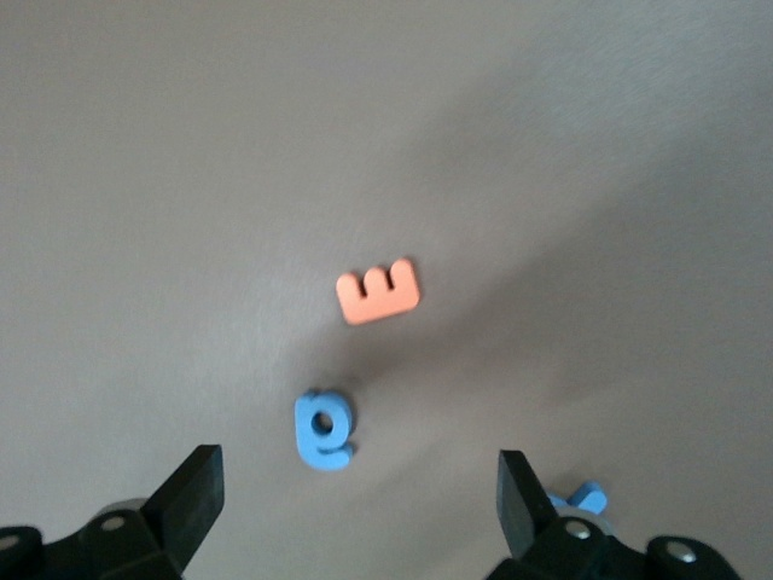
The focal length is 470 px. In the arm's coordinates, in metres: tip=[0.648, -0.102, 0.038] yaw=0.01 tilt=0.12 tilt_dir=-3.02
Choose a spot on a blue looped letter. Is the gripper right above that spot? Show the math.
Blue looped letter: pixel (323, 447)
Where the gripper would land: (378, 425)
Error right in the picture ≈ -0.024 m
Error up in the picture ≈ -0.008 m
Picture right, in the arm's axes = (cos(yaw), sin(yaw)) = (cos(0.01), sin(0.01)) = (1.000, 0.010)
Picture up, in the arm's axes = (-sin(yaw), cos(yaw)) = (-0.010, 1.000)
Move = error right * picture right + error up * picture up = -0.024 * (1.000, 0.010) + (-0.008) * (-0.010, 1.000) = (-0.024, -0.008) m
Goal = tip + move = (0.648, -0.102) + (-0.024, -0.008) = (0.624, -0.110) m
Distance to move = sqrt((-0.024)^2 + (-0.008)^2) = 0.025 m
Lined up (within 0.02 m)? 0.025 >= 0.02, so no
